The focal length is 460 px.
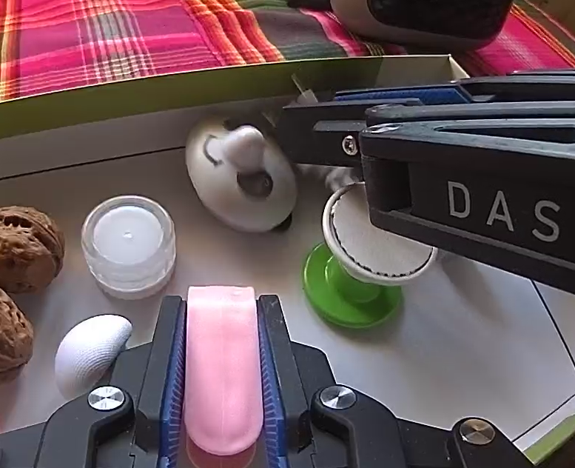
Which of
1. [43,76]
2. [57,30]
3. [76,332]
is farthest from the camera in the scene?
[57,30]

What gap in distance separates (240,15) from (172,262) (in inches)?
6.40

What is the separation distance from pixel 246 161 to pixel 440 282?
79 mm

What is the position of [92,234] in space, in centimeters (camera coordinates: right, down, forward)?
(-5.4, 0.1, 11.8)

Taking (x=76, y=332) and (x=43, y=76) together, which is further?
(x=43, y=76)

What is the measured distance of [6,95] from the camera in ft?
0.547

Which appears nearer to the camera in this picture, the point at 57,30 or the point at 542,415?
the point at 542,415

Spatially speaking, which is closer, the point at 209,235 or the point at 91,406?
the point at 91,406

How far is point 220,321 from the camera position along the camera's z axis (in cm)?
10.6

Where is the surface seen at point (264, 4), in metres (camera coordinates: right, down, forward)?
(-0.010, -0.136, 0.247)

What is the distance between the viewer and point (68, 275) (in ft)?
0.420

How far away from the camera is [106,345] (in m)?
0.101

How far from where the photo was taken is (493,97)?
12.2 cm

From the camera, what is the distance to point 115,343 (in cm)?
10.3

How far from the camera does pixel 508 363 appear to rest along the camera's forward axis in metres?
0.141

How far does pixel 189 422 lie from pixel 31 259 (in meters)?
0.059

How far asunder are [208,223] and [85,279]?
0.145 ft

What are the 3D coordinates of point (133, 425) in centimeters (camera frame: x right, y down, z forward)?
(-2.7, 3.5, 7.4)

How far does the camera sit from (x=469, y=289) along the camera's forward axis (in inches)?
6.11

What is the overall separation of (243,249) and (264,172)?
26 millimetres

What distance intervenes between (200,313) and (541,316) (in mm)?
128

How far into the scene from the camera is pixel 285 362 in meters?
0.092

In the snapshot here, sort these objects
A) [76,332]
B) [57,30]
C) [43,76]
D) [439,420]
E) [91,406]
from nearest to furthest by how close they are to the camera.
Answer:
1. [91,406]
2. [76,332]
3. [439,420]
4. [43,76]
5. [57,30]
